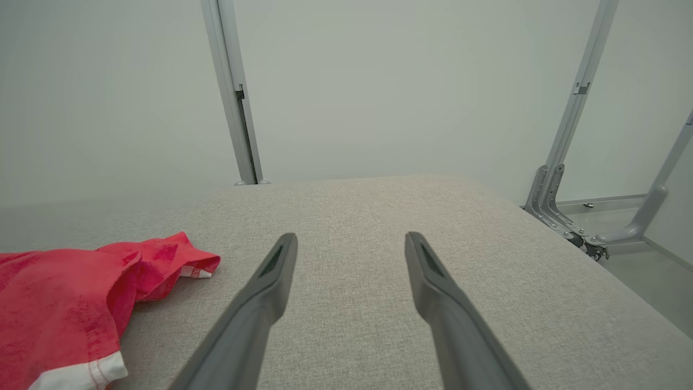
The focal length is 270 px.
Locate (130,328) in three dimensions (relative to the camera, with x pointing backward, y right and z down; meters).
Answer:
(-0.208, -0.172, 0.088)

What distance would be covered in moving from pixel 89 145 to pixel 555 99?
4.471 ft

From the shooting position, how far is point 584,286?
0.26 metres

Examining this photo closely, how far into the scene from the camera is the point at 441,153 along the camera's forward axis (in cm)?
85.5

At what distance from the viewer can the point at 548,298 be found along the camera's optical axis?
24.3 centimetres

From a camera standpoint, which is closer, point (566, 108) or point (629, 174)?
point (566, 108)

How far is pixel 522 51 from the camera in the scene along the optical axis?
2.393 ft

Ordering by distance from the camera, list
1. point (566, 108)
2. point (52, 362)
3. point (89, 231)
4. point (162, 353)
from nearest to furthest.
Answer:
1. point (52, 362)
2. point (162, 353)
3. point (89, 231)
4. point (566, 108)

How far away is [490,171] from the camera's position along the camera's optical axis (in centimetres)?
91.3

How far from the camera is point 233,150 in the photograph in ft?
2.51

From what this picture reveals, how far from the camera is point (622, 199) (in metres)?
1.08

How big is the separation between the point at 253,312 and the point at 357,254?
221mm

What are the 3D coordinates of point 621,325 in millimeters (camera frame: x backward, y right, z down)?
(-218, 235, 92)

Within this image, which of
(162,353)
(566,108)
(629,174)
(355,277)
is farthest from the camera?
(629,174)

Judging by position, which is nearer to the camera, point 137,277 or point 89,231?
point 137,277

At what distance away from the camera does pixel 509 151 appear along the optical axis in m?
0.88

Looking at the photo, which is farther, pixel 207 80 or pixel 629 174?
pixel 629 174

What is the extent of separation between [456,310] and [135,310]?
26.4 centimetres

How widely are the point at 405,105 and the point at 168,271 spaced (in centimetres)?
72.6

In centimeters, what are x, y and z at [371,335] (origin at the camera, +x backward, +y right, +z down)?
(-21.0, 1.9, 9.2)

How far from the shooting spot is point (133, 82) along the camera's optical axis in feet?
2.11

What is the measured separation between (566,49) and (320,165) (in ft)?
2.58

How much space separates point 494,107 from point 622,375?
0.80 meters
